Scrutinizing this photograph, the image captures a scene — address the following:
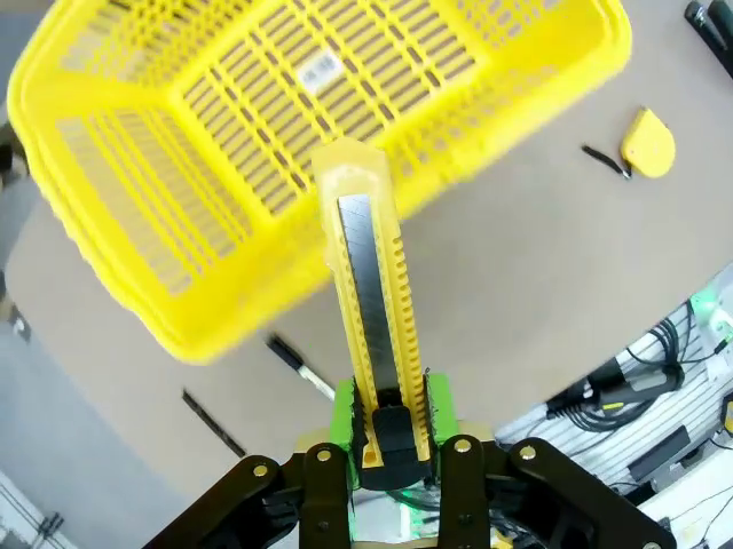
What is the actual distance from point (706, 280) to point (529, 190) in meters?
0.278

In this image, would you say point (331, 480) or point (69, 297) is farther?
point (69, 297)

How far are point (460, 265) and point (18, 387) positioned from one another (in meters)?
2.675

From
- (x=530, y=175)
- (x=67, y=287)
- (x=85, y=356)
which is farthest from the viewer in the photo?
(x=85, y=356)

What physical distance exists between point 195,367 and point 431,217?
34.2cm

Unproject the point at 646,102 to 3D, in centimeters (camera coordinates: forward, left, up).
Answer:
(33.5, -29.5, 18.5)

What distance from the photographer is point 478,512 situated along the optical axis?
0.262 feet

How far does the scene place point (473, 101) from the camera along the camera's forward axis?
0.272 m

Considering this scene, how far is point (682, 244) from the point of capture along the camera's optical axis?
38.2 centimetres

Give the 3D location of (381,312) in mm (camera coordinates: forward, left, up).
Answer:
(123, -5, -10)

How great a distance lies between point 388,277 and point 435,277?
31.0 centimetres

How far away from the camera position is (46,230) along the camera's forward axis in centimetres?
44.5

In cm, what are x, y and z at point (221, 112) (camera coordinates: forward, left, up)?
(37.5, 14.3, 16.6)

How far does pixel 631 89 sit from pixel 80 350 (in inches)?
30.60

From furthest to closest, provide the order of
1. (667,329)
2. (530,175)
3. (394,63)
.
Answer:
(667,329) > (530,175) > (394,63)

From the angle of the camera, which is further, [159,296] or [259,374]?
[259,374]

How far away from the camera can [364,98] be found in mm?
360

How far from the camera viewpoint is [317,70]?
0.353 meters

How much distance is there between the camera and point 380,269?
0.387 feet

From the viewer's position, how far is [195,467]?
55.8 cm

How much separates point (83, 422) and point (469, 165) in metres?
2.436

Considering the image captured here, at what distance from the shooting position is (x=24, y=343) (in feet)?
5.475

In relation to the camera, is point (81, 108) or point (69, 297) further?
point (69, 297)
